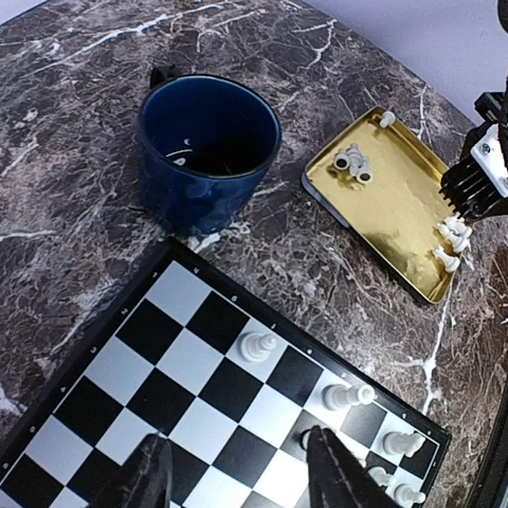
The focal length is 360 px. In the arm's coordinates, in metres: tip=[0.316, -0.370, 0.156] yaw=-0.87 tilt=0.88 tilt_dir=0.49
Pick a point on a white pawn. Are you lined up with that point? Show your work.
White pawn: pixel (257, 346)
Going straight down, the gripper lands at: (188, 429)
Offset right in the picture ≈ 0.042 m
Offset up in the picture ≈ 0.052 m
Picture right, in the arm's axes = (cos(yaw), sin(yaw)) = (cos(-0.87), sin(-0.87)) = (0.645, -0.764)
Picture up, in the arm's axes = (-sin(yaw), cos(yaw)) = (0.764, 0.645)
Move = offset right × picture right + offset up × picture up = 0.042 × (0.645, -0.764) + 0.052 × (0.764, 0.645) = (0.067, 0.001) m
New position = tip + move = (0.316, -0.370) + (0.067, 0.001) = (0.383, -0.369) m
Length of the move = √(0.067² + 0.001²) = 0.067 m
Lined up (within 0.02 m)? 0.067 ≥ 0.02, so no
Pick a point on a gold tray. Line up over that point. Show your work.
Gold tray: pixel (396, 211)
Going straight down, the gripper lands at: (188, 429)
Offset right in the picture ≈ 0.196 m
Offset up in the picture ≈ 0.186 m
Picture right, in the arm's axes = (cos(yaw), sin(yaw)) = (cos(-0.87), sin(-0.87)) = (0.645, -0.764)
Picture up, in the arm's axes = (-sin(yaw), cos(yaw)) = (0.764, 0.645)
Move = offset right × picture right + offset up × picture up = 0.196 × (0.645, -0.764) + 0.186 × (0.764, 0.645) = (0.269, -0.030) m
New position = tip + move = (0.316, -0.370) + (0.269, -0.030) = (0.585, -0.400) m
Length of the move = √(0.269² + (-0.030)²) = 0.271 m
Already lined up (within 0.02 m)? 0.271 ≥ 0.02, so no
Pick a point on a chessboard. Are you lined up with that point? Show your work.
Chessboard: pixel (161, 365)
Going straight down, the gripper lands at: (188, 429)
Offset right in the picture ≈ -0.017 m
Offset up in the picture ≈ 0.039 m
Picture right, in the arm's axes = (cos(yaw), sin(yaw)) = (cos(-0.87), sin(-0.87)) = (0.645, -0.764)
Picture up, in the arm's axes = (-sin(yaw), cos(yaw)) = (0.764, 0.645)
Move = offset right × picture right + offset up × picture up = -0.017 × (0.645, -0.764) + 0.039 × (0.764, 0.645) = (0.019, 0.038) m
New position = tip + move = (0.316, -0.370) + (0.019, 0.038) = (0.335, -0.332) m
Length of the move = √(0.019² + 0.038²) = 0.042 m
Lined up (within 0.02 m)? 0.042 ≥ 0.02, so no
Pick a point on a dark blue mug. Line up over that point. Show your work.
Dark blue mug: pixel (209, 132)
Going straight down, the gripper lands at: (188, 429)
Offset right in the picture ≈ 0.006 m
Offset up in the picture ≈ 0.210 m
Picture right, in the arm's axes = (cos(yaw), sin(yaw)) = (cos(-0.87), sin(-0.87)) = (0.645, -0.764)
Picture up, in the arm's axes = (-sin(yaw), cos(yaw)) = (0.764, 0.645)
Move = offset right × picture right + offset up × picture up = 0.006 × (0.645, -0.764) + 0.210 × (0.764, 0.645) = (0.164, 0.131) m
New position = tip + move = (0.316, -0.370) + (0.164, 0.131) = (0.480, -0.239) m
Length of the move = √(0.164² + 0.131²) = 0.210 m
Already lined up (within 0.02 m)? 0.210 ≥ 0.02, so no
